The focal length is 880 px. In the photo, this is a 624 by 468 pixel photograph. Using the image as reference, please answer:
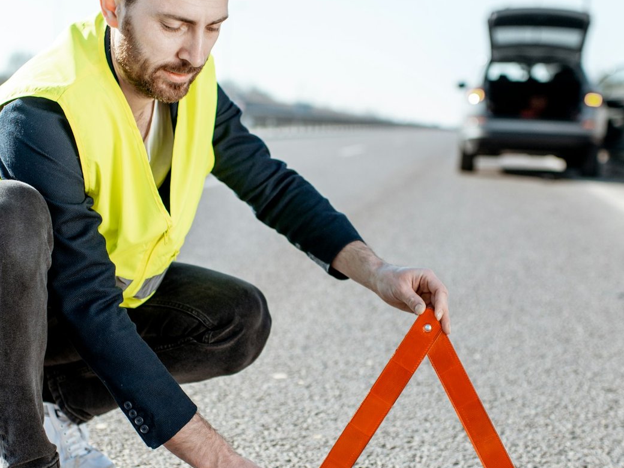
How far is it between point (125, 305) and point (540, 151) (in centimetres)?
1129

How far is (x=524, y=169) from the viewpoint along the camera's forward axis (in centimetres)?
1565

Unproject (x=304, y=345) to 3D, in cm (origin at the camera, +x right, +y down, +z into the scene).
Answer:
(-3, 46, 363)

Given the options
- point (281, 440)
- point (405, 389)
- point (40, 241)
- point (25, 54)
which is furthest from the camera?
point (25, 54)

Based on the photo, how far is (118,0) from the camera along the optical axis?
181 cm

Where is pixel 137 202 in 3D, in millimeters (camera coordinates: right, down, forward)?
(-387, -69, 1954)

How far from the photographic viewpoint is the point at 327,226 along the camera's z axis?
7.38 ft

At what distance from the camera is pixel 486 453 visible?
1.87 m

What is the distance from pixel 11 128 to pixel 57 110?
0.32 ft

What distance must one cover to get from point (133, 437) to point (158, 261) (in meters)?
0.74

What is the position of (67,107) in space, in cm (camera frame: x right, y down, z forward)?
(-50, -26, 180)

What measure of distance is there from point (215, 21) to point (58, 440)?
3.74 feet

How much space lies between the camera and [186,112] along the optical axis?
209 cm

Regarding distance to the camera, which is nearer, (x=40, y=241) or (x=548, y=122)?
(x=40, y=241)

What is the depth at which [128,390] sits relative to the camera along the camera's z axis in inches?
66.2

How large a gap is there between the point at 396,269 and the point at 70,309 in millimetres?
755

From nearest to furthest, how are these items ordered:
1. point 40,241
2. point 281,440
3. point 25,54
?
point 40,241 < point 281,440 < point 25,54

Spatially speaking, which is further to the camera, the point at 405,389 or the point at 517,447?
the point at 405,389

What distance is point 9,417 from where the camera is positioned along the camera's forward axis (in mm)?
1743

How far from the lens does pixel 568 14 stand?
13.5m

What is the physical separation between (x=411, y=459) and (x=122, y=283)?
0.99 metres

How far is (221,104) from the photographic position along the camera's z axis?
2318 millimetres
